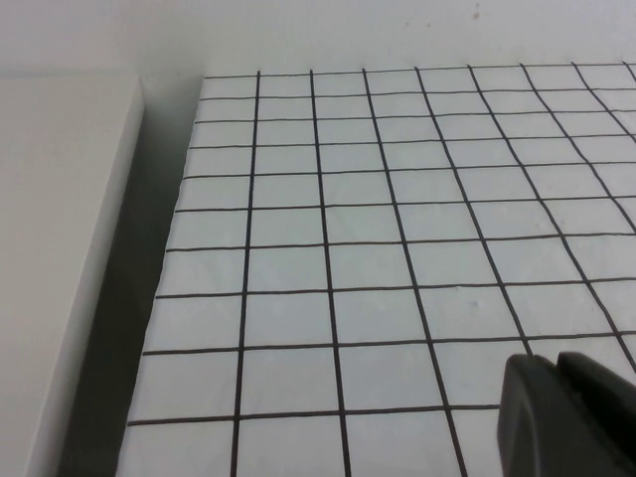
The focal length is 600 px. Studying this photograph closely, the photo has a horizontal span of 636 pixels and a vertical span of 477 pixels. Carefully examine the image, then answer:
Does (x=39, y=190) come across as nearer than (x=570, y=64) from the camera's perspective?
Yes

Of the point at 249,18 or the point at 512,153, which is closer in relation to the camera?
the point at 512,153

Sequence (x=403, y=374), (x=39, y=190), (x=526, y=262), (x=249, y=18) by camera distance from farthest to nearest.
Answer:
(x=249, y=18)
(x=39, y=190)
(x=526, y=262)
(x=403, y=374)

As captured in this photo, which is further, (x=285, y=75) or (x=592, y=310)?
(x=285, y=75)

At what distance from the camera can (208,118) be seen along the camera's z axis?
51.5 centimetres

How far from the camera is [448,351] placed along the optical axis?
0.320 m

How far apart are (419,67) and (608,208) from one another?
24.7 cm

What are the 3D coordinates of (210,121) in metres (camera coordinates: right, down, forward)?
(-0.088, -0.106, 0.511)

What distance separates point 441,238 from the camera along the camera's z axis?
392 millimetres

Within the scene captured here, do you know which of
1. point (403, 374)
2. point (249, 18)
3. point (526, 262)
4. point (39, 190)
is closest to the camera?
point (403, 374)

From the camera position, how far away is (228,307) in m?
0.347

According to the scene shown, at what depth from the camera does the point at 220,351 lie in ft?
1.056

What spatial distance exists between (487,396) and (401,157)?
0.220 metres

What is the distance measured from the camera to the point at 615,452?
7.7 centimetres

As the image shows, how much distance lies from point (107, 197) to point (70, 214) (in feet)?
0.101

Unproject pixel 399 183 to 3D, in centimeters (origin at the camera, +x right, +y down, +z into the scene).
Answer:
(6.3, -4.6, 43.9)

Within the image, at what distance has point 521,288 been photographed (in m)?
0.356

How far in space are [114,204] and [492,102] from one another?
33.0 centimetres

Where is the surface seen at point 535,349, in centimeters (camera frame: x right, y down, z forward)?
(11.8, 5.5, 32.2)

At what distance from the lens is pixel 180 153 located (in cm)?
62.7

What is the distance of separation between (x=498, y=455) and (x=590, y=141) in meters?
0.304

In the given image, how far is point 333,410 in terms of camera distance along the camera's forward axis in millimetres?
293

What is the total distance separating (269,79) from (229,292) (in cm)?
28.3
